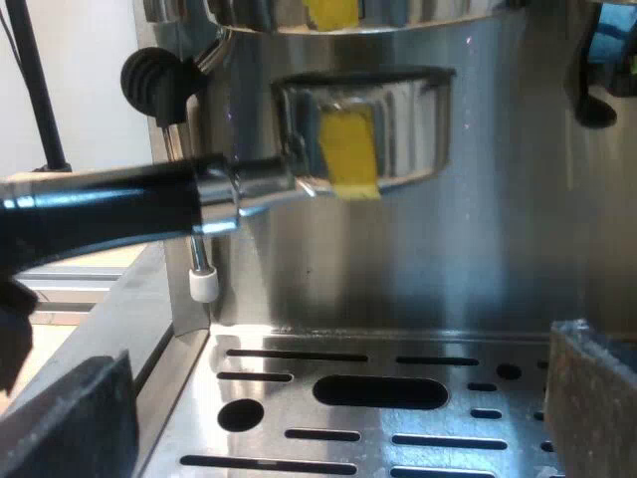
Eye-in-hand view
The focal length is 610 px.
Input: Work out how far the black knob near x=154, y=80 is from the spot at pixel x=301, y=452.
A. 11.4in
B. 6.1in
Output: B
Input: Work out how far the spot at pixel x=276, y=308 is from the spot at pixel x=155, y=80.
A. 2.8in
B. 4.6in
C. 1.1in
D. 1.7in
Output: B
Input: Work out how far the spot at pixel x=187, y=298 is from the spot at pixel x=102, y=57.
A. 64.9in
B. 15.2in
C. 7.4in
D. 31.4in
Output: D
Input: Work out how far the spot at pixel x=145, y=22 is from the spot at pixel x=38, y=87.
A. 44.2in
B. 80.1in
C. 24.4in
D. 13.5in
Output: C
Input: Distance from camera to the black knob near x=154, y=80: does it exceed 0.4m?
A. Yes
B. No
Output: B
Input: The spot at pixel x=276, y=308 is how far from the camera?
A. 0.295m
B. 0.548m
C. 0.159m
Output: A
